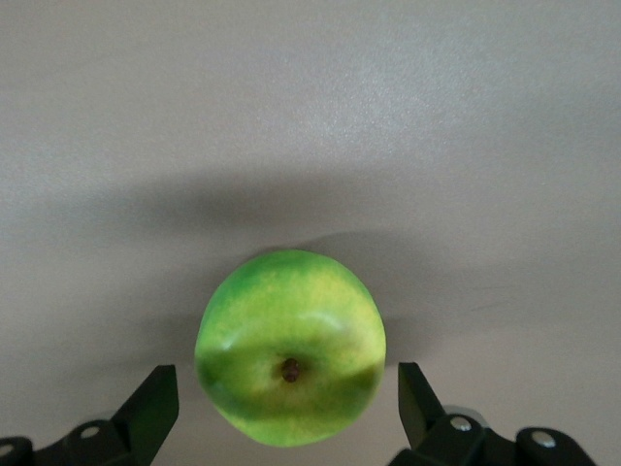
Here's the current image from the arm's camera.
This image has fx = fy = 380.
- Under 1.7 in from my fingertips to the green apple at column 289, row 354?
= Yes
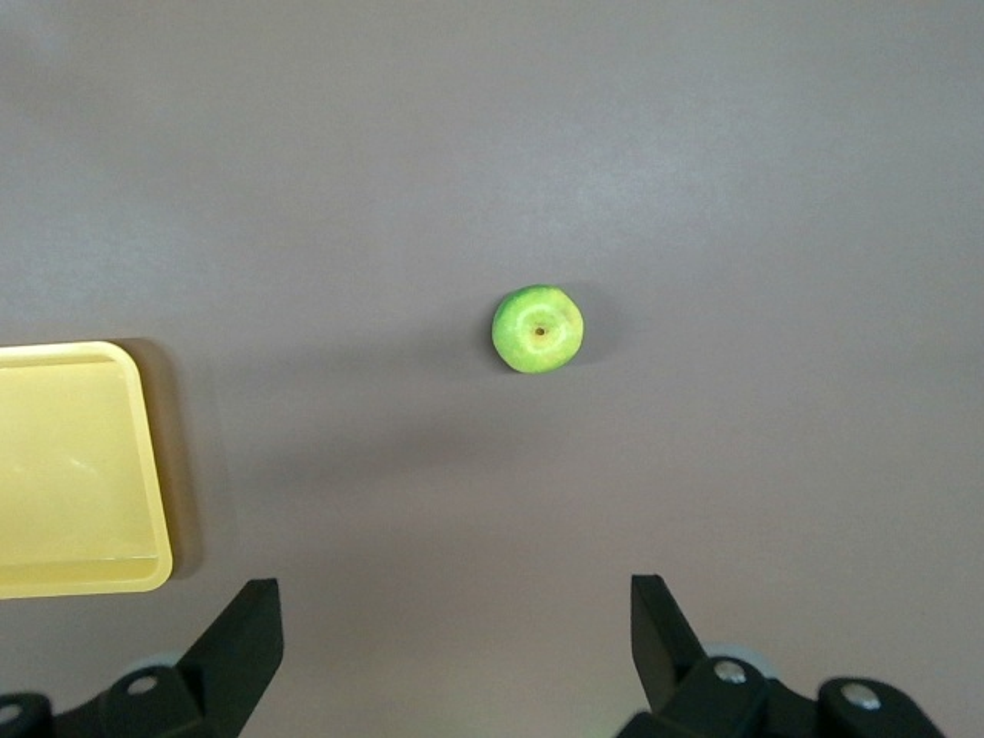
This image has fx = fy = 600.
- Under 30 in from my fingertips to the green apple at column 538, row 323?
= Yes
